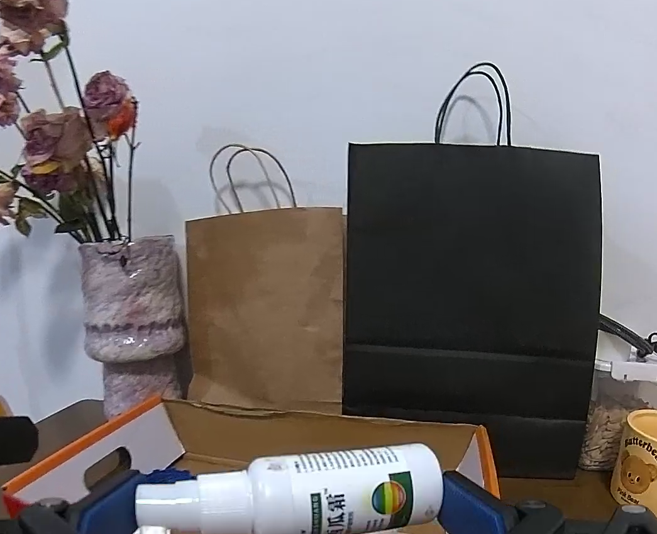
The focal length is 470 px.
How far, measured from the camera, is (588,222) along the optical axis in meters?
0.397

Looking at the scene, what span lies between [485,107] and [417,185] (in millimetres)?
179

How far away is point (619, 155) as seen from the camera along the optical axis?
0.487m

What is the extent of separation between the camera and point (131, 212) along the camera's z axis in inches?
25.00

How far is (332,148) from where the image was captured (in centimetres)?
56.7

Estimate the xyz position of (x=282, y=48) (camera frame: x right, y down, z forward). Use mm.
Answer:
(-54, -294, 572)

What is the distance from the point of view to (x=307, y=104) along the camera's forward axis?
1.872 ft

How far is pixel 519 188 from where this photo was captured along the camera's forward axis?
0.416 meters

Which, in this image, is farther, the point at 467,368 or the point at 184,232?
the point at 184,232

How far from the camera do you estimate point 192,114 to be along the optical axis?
1.992 feet

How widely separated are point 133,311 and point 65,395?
0.330 metres

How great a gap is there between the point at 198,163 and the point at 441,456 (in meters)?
0.471

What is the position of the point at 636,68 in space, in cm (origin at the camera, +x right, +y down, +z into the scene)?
(39.4, -27.9, 46.9)

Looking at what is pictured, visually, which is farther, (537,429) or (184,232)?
(184,232)

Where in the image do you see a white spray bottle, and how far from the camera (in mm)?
[324, 493], 115 mm

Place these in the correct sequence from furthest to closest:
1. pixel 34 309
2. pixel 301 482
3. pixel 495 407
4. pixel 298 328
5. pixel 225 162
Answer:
1. pixel 34 309
2. pixel 225 162
3. pixel 298 328
4. pixel 495 407
5. pixel 301 482

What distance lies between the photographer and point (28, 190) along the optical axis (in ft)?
1.700

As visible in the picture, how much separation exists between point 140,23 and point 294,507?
733mm
